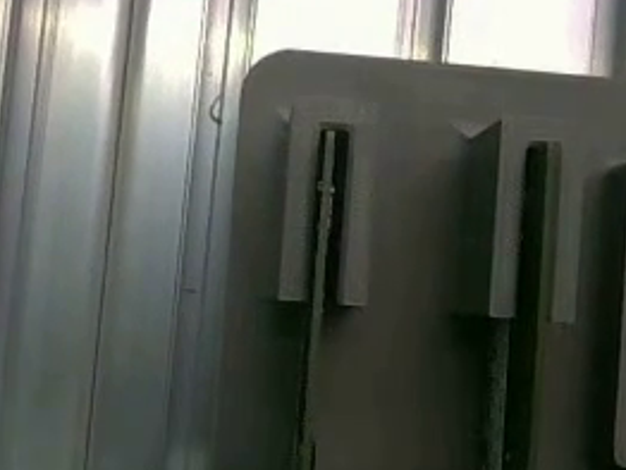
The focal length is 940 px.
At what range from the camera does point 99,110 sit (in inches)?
7.45

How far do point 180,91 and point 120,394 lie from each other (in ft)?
0.205

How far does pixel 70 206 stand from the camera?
18.7 cm

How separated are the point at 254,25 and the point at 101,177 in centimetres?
4.4

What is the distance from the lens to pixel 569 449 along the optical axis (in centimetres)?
18.4

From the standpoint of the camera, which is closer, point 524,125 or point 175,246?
point 524,125

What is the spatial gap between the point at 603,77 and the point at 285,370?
0.087 metres

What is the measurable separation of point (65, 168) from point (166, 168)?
2.0cm

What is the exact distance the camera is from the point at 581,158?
0.190 m

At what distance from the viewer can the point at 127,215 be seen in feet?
0.618

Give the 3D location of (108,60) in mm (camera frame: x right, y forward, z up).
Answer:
(-42, 190, 35)

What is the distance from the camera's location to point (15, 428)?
0.183 meters

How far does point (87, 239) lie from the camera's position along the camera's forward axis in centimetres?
18.7

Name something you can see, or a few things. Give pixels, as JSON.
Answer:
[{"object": "ram", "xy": [318, 375]}]

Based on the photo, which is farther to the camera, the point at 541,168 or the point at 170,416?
the point at 170,416

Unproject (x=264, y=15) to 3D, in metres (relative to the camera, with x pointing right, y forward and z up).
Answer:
(-0.010, 0.192, 0.045)

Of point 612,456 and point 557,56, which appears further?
point 557,56

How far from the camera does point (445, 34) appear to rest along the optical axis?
19.6cm
